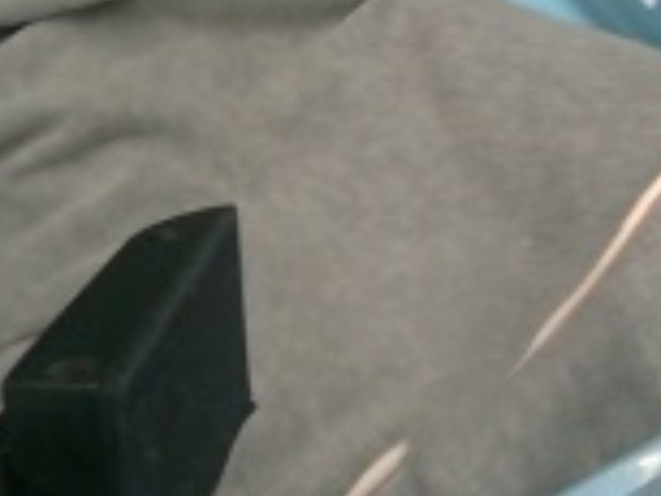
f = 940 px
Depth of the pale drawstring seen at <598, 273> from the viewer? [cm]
roughly 16.0 cm
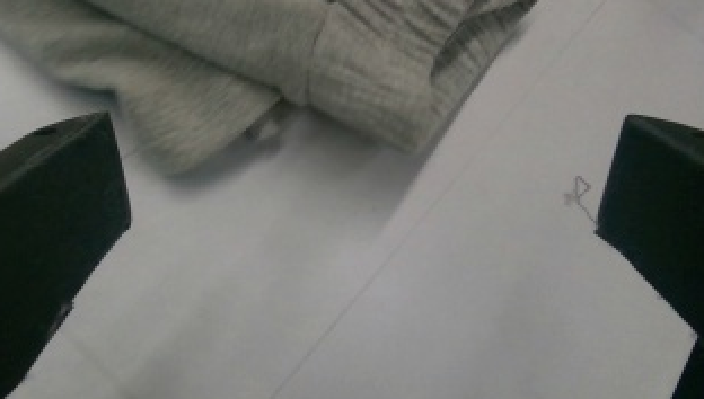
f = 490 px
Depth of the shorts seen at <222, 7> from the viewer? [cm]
roughly 15.4 cm
